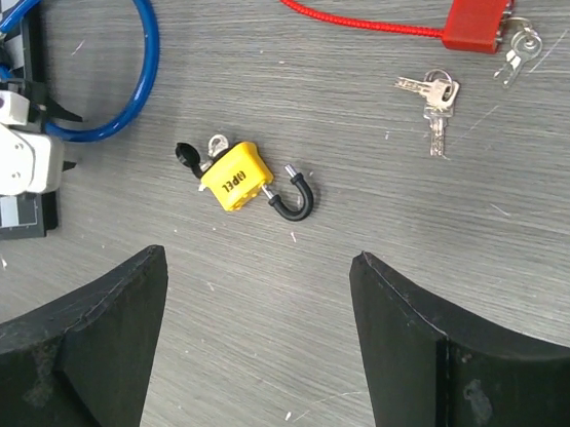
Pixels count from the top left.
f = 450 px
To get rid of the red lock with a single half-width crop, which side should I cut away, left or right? right
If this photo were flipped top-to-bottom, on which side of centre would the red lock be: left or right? right
